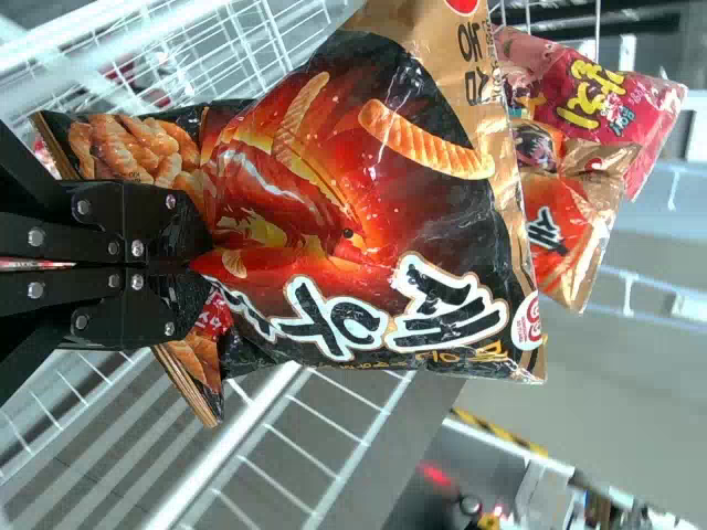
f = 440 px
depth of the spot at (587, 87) 395mm
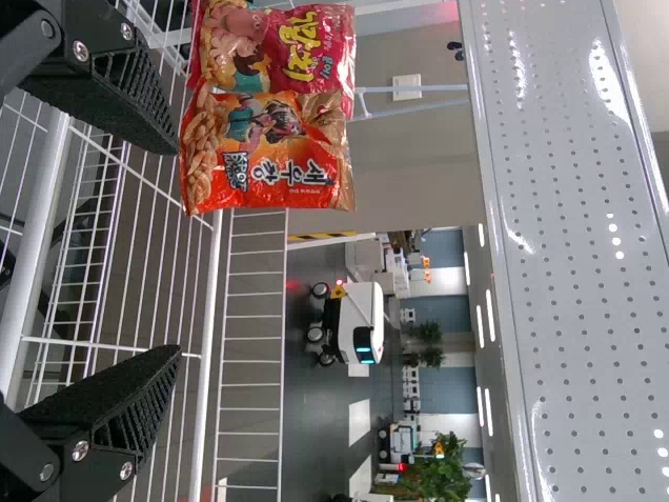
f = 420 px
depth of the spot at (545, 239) 456mm
